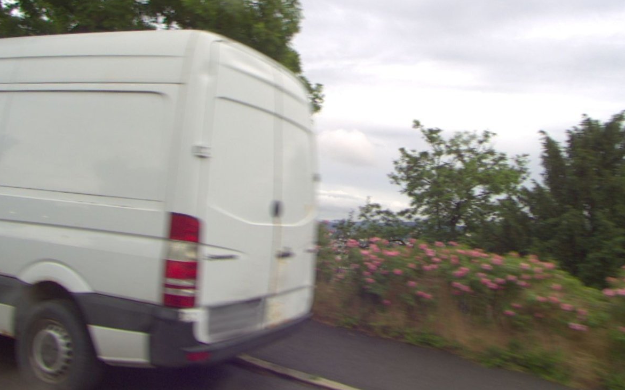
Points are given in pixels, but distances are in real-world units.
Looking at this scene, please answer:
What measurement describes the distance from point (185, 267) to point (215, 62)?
1.32 m

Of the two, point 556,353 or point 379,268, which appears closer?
point 556,353

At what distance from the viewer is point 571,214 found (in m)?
11.3

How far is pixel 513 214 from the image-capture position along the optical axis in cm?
1369

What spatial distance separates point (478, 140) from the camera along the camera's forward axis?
2426 centimetres

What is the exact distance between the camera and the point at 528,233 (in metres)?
13.5

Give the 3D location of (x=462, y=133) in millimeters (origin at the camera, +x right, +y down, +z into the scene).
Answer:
(7242, -2818, 25270)

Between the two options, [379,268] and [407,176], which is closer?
[379,268]

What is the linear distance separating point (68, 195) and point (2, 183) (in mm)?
695

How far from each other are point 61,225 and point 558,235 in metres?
10.9

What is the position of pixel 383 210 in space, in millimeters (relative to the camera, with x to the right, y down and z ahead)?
(3586, 753, 26338)

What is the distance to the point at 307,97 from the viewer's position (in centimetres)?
482

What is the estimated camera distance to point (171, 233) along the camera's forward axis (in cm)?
334

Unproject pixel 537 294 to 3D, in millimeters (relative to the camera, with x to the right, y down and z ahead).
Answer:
(2607, 1116, 5926)

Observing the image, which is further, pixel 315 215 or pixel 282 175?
pixel 315 215

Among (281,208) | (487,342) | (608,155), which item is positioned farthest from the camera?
(608,155)

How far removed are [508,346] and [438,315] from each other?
96 centimetres

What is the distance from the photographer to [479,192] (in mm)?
23912

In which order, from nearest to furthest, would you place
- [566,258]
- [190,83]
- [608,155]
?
1. [190,83]
2. [566,258]
3. [608,155]

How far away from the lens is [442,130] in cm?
2476

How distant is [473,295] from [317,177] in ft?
10.7

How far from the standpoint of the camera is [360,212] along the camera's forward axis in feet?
85.5

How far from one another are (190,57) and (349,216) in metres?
23.5
